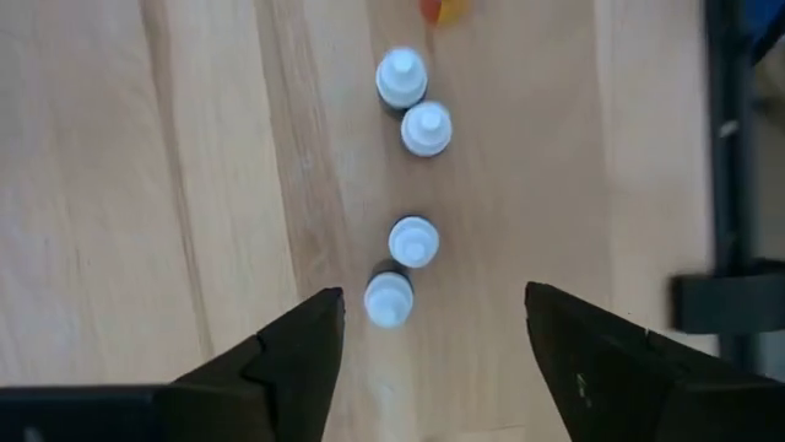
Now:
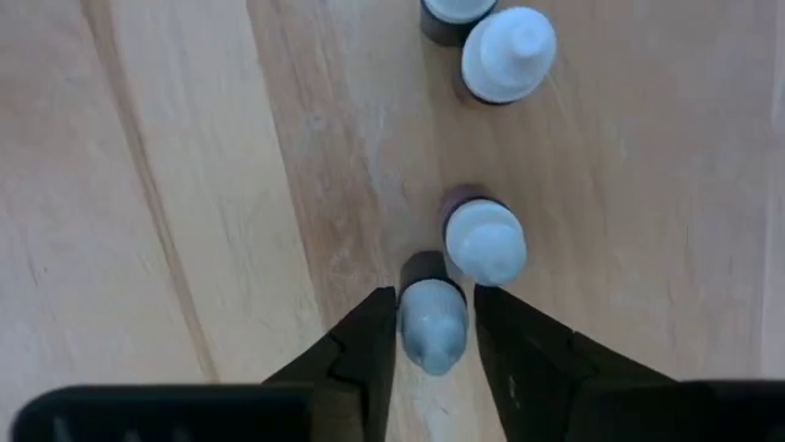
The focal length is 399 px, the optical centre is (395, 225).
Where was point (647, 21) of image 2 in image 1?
[525, 110]
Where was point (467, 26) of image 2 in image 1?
[404, 109]
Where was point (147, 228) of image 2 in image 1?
[174, 234]
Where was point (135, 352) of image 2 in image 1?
[149, 334]
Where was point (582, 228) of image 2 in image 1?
[490, 245]
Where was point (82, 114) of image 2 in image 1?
[139, 150]
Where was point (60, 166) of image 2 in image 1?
[116, 185]
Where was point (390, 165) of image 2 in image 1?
[357, 195]
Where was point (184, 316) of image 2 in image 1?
[193, 304]
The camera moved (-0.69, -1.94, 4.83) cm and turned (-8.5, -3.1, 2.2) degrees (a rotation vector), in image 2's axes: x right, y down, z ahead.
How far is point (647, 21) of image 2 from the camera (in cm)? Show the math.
In image 1: (525, 110)
Lens distortion: small
Corrected for the turn = (525, 110) rotated by (8.5, 3.1, -2.2) degrees = (552, 34)
Disparity in x = 552 - 647 = -95 px
Pixels from centre = 552 - 395 = 157 px
Depth = (focal length * move right - pixels from centre * move ahead) / disparity = (399 * (-0.69) - 157 * 4.83) / (-95) = (-275.31 - 758.31) / (-95) = -1033.62 / (-95) = 10.9 cm
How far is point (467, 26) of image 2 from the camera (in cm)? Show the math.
In image 1: (404, 109)
Lens distortion: small
Corrected for the turn = (404, 109) rotated by (8.5, 3.1, -2.2) degrees = (421, 40)
Disparity in x = 421 - 467 = -46 px
Pixels from centre = 421 - 395 = 26 px
Depth = (focal length * move right - pixels from centre * move ahead) / disparity = (399 * (-0.69) - 26 * 4.83) / (-46) = (-275.31 - 125.58) / (-46) = -400.89 / (-46) = 8.7 cm
